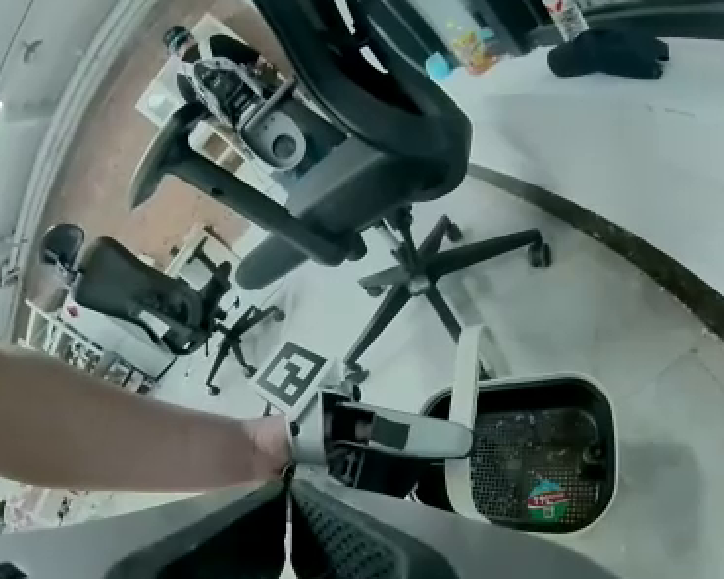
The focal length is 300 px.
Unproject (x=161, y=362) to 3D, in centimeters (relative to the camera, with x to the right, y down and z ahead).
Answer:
(-243.8, 84.1, 300.5)

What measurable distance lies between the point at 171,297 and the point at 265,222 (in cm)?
110.1

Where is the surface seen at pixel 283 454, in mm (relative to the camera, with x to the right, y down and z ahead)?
(-59, 132, 207)

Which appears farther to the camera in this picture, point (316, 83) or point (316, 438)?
point (316, 83)

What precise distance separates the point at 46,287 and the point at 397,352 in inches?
191.41

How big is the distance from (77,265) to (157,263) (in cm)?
235.3

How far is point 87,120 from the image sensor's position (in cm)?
209.6

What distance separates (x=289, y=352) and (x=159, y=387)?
11.330 feet

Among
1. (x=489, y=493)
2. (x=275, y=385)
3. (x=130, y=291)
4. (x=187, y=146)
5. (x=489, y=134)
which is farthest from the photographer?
(x=130, y=291)

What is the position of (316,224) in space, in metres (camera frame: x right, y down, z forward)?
(-0.076, -0.114, 0.514)

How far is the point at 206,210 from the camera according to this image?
285.8 centimetres

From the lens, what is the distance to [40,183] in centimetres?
199.1

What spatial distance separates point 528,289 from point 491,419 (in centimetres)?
44.9

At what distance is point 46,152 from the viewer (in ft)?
5.987

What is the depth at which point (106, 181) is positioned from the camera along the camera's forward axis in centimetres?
243.7

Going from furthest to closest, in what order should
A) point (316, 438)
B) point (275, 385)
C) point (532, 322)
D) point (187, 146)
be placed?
point (532, 322) → point (187, 146) → point (275, 385) → point (316, 438)

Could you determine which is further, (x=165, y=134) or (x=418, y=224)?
(x=418, y=224)

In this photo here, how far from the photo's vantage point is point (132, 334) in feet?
9.064

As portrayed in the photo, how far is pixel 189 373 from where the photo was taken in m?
2.211

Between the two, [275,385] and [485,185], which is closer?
[275,385]

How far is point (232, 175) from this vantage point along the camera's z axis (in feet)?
1.458

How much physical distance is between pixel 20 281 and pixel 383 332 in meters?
5.137

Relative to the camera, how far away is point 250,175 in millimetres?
2244
